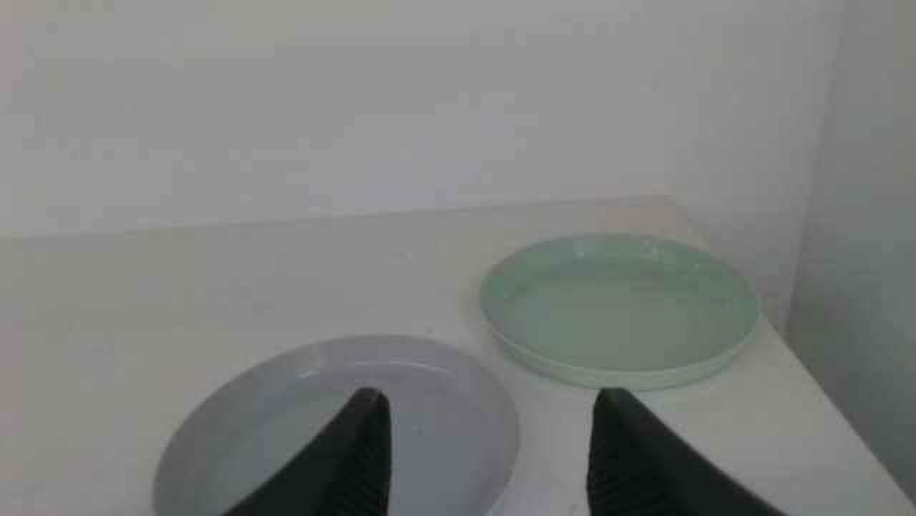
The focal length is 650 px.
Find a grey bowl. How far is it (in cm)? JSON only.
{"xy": [286, 429], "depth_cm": 36.8}
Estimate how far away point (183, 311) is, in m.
0.499
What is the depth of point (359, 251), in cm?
57.2
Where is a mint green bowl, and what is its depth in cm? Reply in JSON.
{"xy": [617, 307], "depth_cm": 46.3}
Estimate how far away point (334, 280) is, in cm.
52.8
